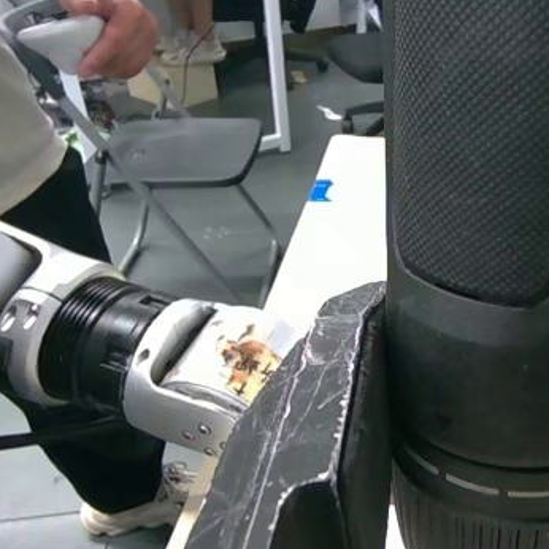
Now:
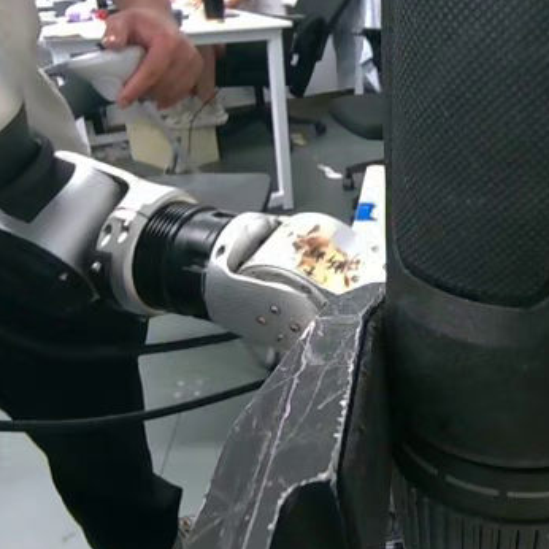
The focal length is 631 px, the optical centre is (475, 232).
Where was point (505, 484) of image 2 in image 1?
moved
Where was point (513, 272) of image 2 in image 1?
moved
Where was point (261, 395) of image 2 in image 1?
on the gripper
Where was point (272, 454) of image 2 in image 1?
on the gripper
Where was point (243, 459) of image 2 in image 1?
on the gripper
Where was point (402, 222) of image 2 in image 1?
on the gripper
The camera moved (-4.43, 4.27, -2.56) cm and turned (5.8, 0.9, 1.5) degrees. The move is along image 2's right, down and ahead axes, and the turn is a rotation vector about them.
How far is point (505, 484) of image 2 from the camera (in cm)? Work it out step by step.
Same point in image 1: it moved, so can't triangulate
Depth by eye ≈ 8.2 cm
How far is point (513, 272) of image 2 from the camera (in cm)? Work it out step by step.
Same point in image 1: it moved, so can't triangulate
Depth by eye ≈ 7.1 cm
